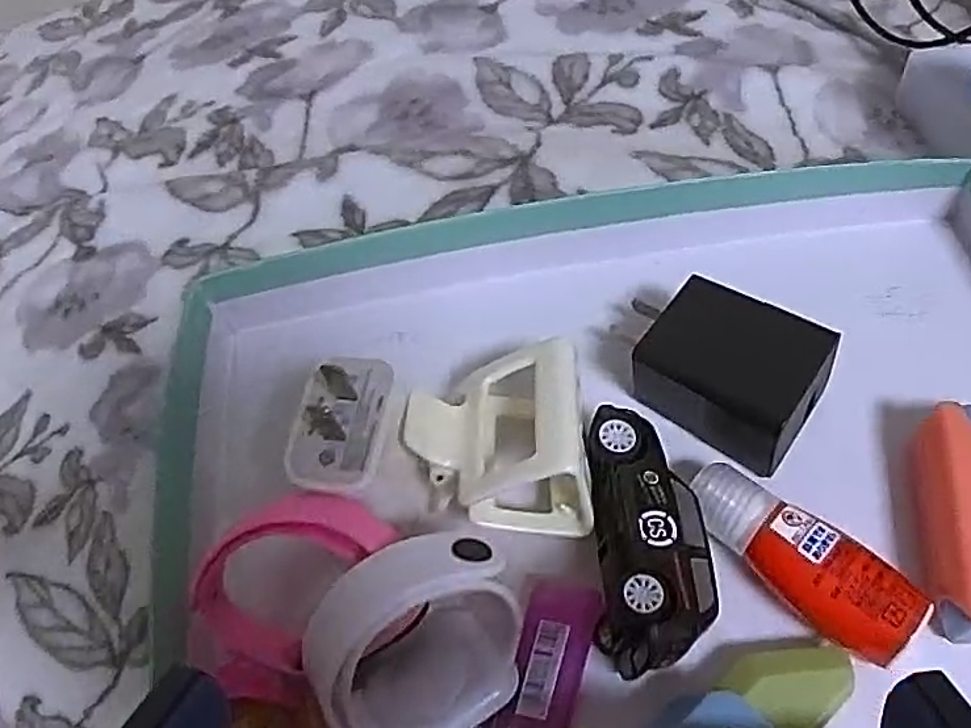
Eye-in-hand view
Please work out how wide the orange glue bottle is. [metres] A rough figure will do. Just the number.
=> 0.02
